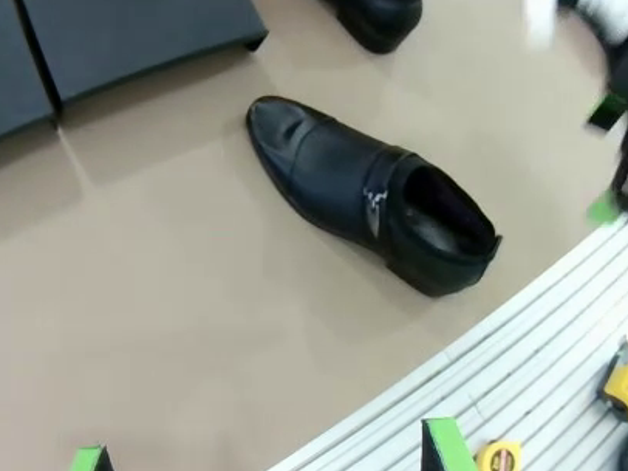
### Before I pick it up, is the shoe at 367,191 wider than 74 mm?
Yes

